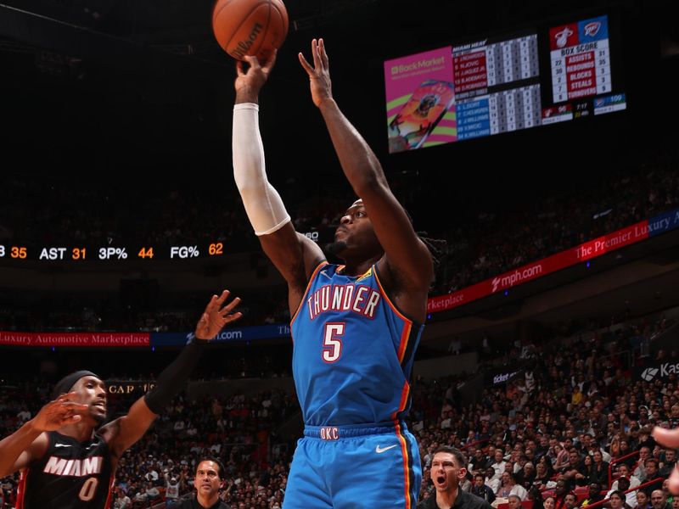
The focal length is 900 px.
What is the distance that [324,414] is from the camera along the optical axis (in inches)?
127

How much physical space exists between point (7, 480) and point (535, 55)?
1485cm

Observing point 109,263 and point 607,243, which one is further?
point 109,263

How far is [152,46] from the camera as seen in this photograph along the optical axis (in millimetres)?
25875

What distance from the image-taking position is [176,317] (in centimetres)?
2967

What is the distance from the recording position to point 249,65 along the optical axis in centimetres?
374

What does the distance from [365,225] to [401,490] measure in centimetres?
102

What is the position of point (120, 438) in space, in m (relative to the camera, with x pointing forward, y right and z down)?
(4.50, -1.09, 0.92)

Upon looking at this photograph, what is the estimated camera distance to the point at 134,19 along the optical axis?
2567 cm

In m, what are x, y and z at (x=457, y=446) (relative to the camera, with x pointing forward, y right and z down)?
(18.20, 2.39, 3.88)

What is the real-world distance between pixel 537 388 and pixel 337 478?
16567 millimetres

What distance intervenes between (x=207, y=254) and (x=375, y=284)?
2596cm

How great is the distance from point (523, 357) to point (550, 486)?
31.3 feet

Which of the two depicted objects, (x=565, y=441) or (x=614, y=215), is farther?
(x=614, y=215)

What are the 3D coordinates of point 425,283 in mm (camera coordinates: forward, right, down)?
(3299, 315, 107)

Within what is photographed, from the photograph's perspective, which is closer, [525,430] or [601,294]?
[525,430]

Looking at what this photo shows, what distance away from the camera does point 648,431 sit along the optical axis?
11875mm

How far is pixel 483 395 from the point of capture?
2152 centimetres

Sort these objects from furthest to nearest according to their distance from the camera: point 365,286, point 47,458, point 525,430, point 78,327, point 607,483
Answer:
point 78,327
point 525,430
point 607,483
point 47,458
point 365,286

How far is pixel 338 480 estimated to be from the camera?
3.08 metres

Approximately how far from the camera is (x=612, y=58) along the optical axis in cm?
1952

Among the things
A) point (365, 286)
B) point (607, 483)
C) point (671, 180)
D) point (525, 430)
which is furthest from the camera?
point (671, 180)

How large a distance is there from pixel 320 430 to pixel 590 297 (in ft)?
66.1
